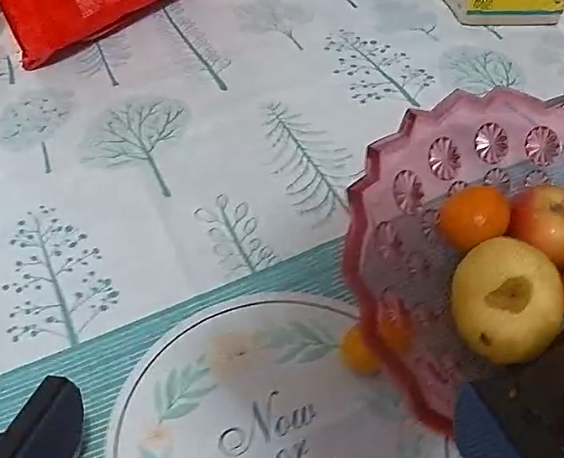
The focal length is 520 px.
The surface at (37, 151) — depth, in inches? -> 16.3 in
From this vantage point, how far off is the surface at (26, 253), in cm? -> 35.3 cm
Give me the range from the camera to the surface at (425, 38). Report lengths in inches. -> 19.3 in
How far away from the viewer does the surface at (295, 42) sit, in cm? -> 48.7 cm
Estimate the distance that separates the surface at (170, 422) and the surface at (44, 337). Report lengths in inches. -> 4.2 in
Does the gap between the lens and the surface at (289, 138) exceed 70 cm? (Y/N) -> N
